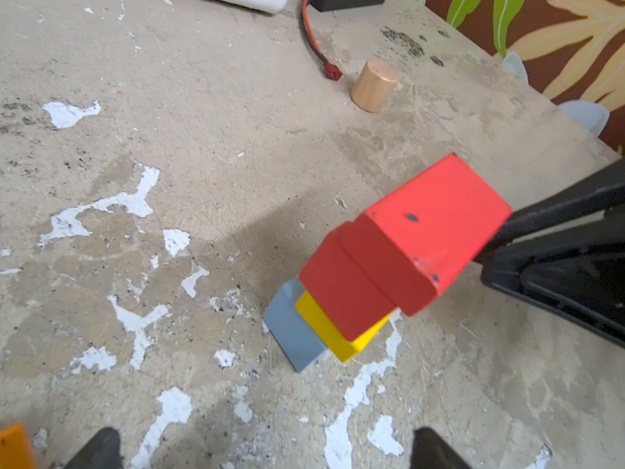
<question>depth of the point at (310, 28)
(a) 95 mm
(b) 191 mm
(c) 384 mm
(d) 47 mm</question>
<answer>c</answer>
<question>The point at (537, 408) closer than the point at (73, 378)?
(a) Yes
(b) No</question>
<answer>b</answer>
<question>depth check: the point at (331, 441) beyond the point at (275, 234)?
(a) Yes
(b) No</question>
<answer>b</answer>
<question>what depth is the point at (203, 425) at
(a) 253 mm
(b) 141 mm
(c) 78 mm</question>
<answer>b</answer>
<question>Is the separation between the point at (146, 352) and the camera under 70 mm?
(a) No
(b) Yes</question>
<answer>a</answer>
